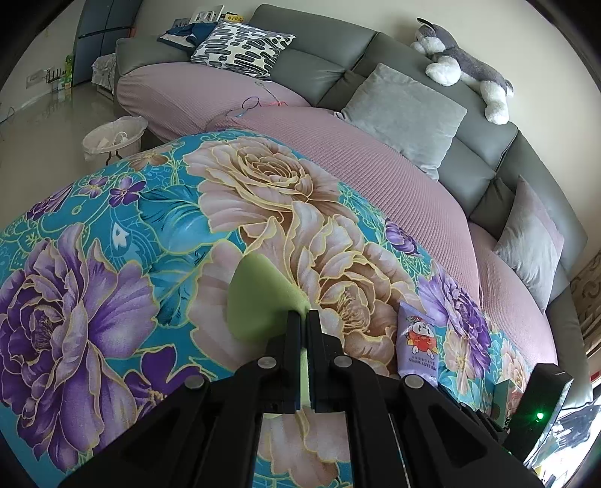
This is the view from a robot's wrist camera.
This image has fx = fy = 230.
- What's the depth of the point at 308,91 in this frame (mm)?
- 803mm
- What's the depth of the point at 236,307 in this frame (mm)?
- 131mm
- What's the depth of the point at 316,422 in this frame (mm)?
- 146mm
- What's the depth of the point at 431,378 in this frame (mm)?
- 178mm
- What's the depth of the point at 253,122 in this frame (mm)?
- 436mm
